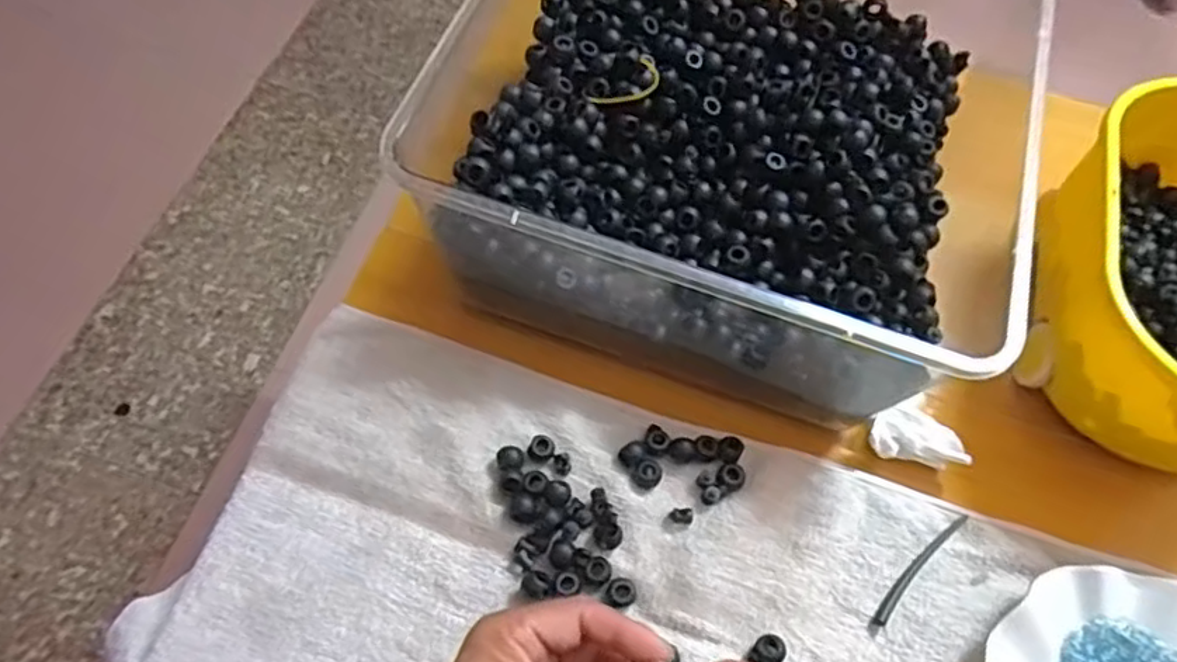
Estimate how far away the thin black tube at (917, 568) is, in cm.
44.1
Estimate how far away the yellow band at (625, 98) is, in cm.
47.2
